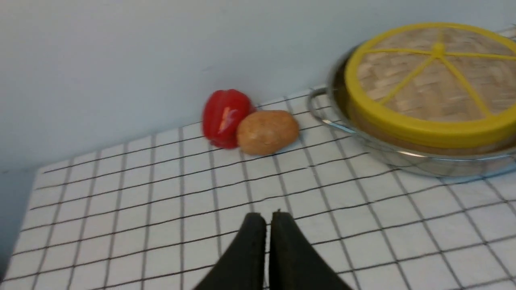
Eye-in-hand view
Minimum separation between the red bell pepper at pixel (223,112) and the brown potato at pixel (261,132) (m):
0.012 m
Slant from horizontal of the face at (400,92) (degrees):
11°
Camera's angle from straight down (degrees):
46°
